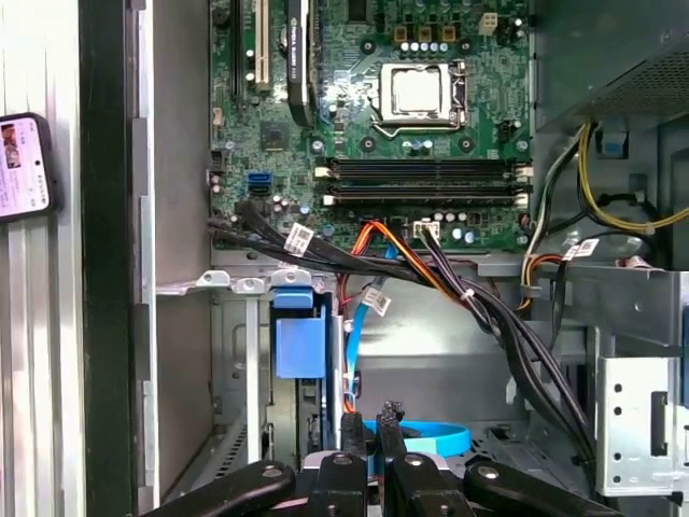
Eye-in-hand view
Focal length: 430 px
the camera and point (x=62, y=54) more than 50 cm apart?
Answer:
nope
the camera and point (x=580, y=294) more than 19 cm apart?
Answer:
yep
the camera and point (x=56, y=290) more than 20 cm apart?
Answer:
yep
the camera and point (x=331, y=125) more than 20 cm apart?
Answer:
yep
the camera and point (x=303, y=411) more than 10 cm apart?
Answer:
yep
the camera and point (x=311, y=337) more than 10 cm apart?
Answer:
yep
